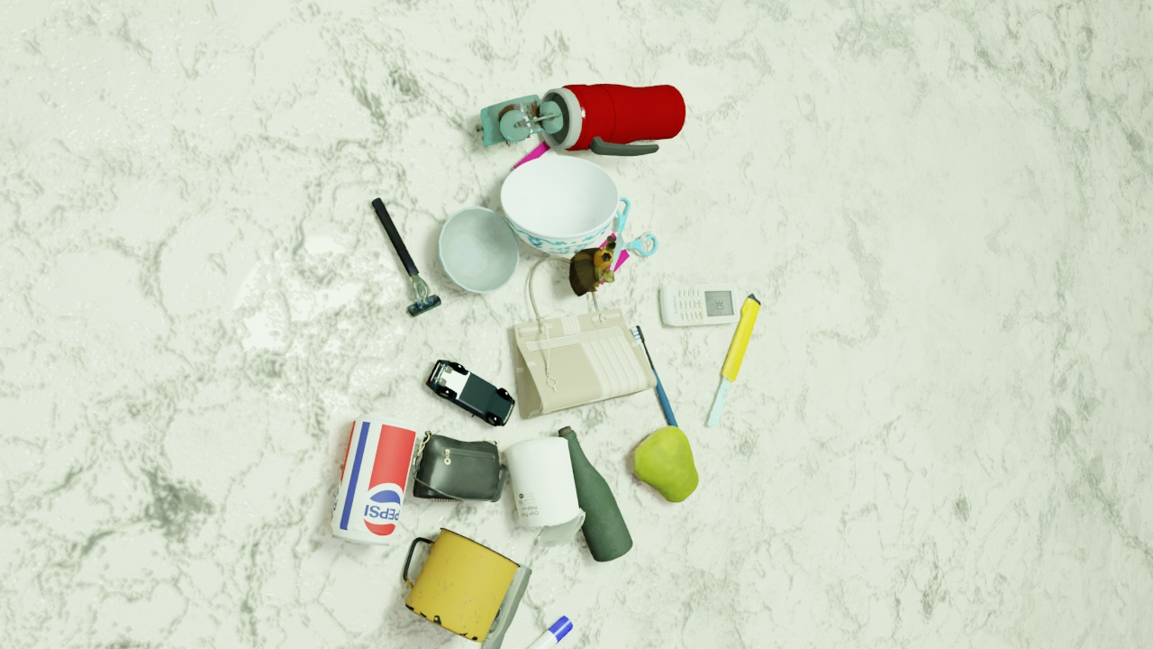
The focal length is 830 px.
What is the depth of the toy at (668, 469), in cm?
111.7
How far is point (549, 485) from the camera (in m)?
0.963
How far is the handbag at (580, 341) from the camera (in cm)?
107.0
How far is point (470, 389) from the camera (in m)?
0.969
